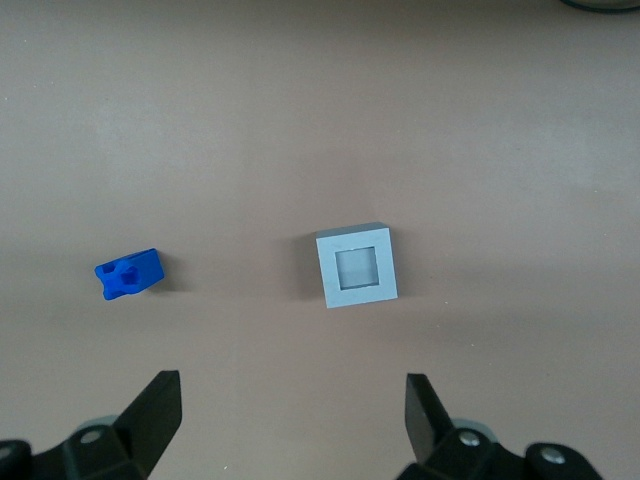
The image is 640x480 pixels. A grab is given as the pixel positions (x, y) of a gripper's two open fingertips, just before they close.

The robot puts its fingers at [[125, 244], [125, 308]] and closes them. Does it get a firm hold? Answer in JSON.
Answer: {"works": true}

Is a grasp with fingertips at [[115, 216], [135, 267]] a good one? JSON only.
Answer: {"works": false, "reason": "finger_hits_object"}

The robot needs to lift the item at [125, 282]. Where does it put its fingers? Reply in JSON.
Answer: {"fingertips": [[111, 252], [136, 298]]}

